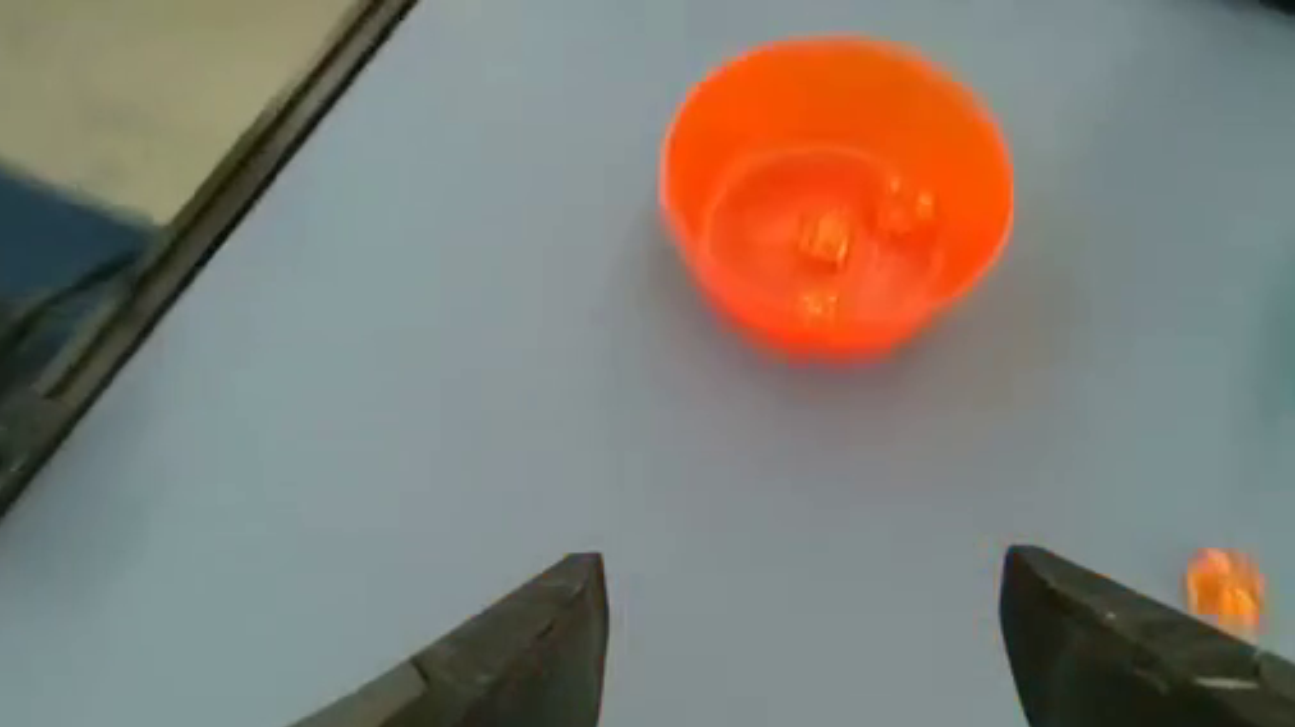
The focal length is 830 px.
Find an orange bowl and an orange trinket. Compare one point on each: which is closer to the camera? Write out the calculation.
Orange bowl: pixel (835, 185), depth ≈ 32.3 cm
Orange trinket: pixel (1222, 590), depth ≈ 26.9 cm
Comparison: 26.9 < 32.3
Answer: orange trinket
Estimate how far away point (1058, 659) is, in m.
0.090
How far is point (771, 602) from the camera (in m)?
0.270
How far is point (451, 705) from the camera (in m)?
0.064
